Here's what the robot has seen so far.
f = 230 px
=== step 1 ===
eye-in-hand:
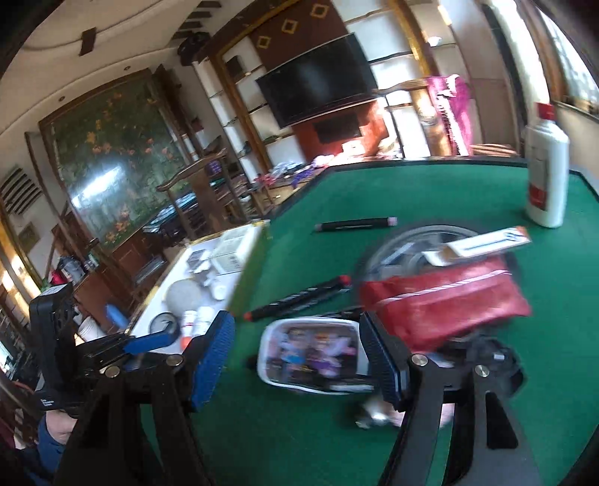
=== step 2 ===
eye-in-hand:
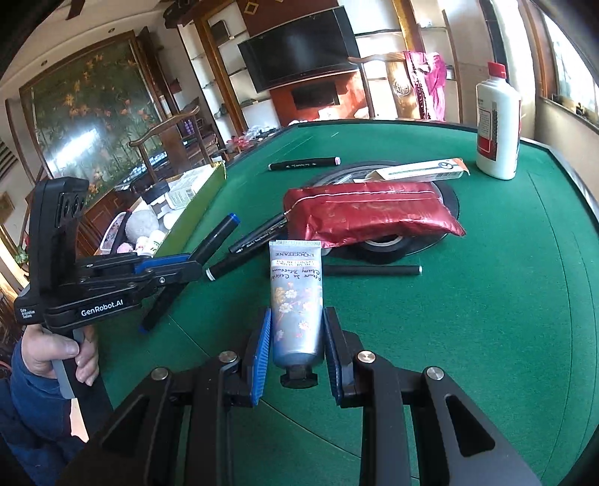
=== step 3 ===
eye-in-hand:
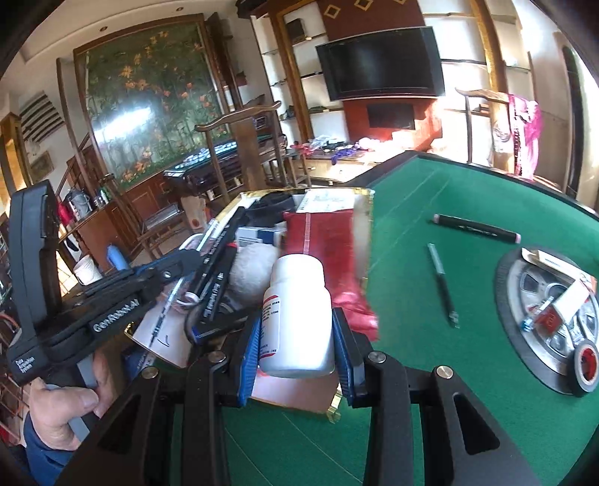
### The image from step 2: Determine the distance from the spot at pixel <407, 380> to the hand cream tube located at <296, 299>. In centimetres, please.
The 3D distance between the spot at pixel <407, 380> and the hand cream tube located at <296, 299> comes to 6.9 cm.

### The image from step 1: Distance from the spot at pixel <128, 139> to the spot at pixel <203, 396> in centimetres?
The distance from the spot at pixel <203, 396> to the spot at pixel <128, 139> is 347.8 cm.

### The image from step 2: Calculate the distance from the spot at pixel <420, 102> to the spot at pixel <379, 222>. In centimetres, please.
Measured point to point, the spot at pixel <420, 102> and the spot at pixel <379, 222> are 111.6 cm apart.

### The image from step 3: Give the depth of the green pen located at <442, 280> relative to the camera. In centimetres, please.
From where the picture was taken, the green pen located at <442, 280> is about 22.1 cm away.

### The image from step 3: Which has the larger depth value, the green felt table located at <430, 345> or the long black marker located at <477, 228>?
Ranking the green felt table located at <430, 345> and the long black marker located at <477, 228> by depth, the farther comes out as the long black marker.

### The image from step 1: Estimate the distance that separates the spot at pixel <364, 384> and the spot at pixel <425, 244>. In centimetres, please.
The straight-line distance between the spot at pixel <364, 384> and the spot at pixel <425, 244> is 22.5 cm.

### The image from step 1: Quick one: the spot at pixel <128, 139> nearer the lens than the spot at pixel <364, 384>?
no

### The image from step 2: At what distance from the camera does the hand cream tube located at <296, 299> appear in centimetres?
Along the camera's viewing axis, the hand cream tube located at <296, 299> is 11.9 cm out.

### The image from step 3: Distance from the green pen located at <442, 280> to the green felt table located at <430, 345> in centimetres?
The distance separating the green felt table located at <430, 345> and the green pen located at <442, 280> is roughly 8.4 cm.

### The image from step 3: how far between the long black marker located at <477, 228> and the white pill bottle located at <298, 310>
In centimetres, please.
The distance from the long black marker located at <477, 228> to the white pill bottle located at <298, 310> is 31.4 cm.

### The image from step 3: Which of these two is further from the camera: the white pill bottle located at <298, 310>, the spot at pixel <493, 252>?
Comparing the spot at pixel <493, 252> and the white pill bottle located at <298, 310>, the more distant object is the spot at pixel <493, 252>.

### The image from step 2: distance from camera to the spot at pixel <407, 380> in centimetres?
The camera sees the spot at pixel <407, 380> at a depth of 6.8 cm.

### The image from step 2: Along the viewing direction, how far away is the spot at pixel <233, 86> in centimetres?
The estimated depth of the spot at pixel <233, 86> from the camera is 226.8 cm.

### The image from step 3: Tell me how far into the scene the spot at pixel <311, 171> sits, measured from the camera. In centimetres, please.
The distance between the lens and the spot at pixel <311, 171> is 248.8 cm.

